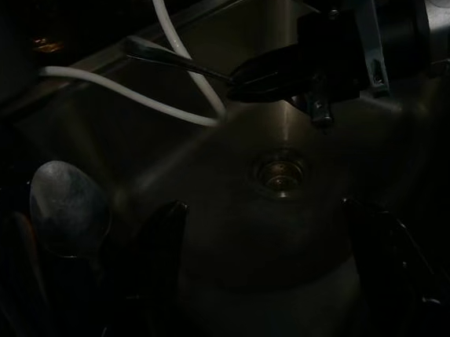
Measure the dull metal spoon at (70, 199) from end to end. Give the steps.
Real size ≈ 5.4 cm
Edge pixels: (63, 257), (75, 167)
Size in pixels = √((75 - 63)² + (257 - 167)²) = 91 px
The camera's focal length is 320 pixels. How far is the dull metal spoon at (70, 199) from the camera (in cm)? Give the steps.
Depth = focal length × real size / size in pixels = 320 × 5.4 / 91 = 19.0 cm
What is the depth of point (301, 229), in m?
0.438
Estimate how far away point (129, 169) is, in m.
0.459
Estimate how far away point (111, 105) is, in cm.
40.0
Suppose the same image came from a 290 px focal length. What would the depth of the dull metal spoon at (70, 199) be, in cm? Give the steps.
Depth = focal length × real size / size in pixels = 290 × 5.4 / 91 = 17.2 cm
